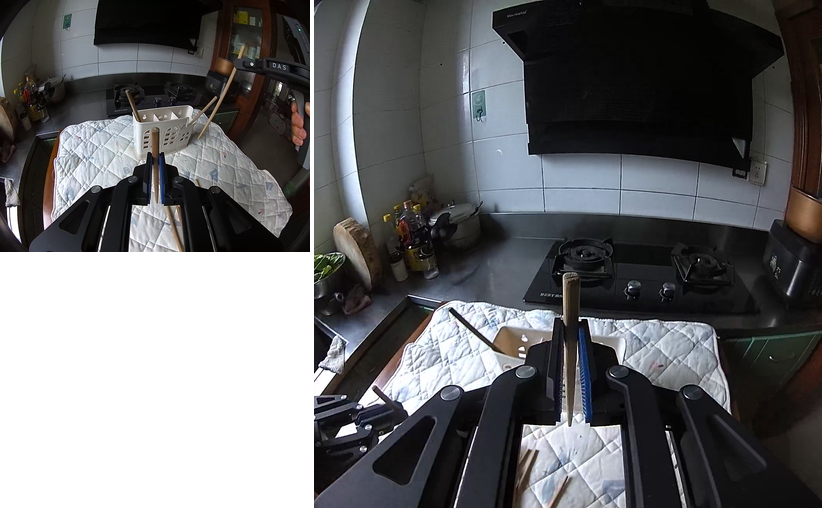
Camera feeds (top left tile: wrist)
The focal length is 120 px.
Estimate depth: the dark chopstick at 155,143. Answer in a sentence.
The depth is 116 mm.
what is distance of the quilt at 97,147 to the camera
Tell me briefly.
388 mm, roughly.
Between the dark chopstick at 155,143 and pixel 97,35, how far is it? Tell me briefly.
Best guess: 935 mm.
how far away is the caddy at 163,132 from the camera in this shot
Tell me briefly.
Approximately 327 mm.
whats closer to the camera pixel 238,44 or pixel 151,120
Tell me briefly.
Pixel 151,120, I think.
Please determine how far apart pixel 150,123 and the caddy at 163,132 are. Answer in a sentence.
I get 54 mm.
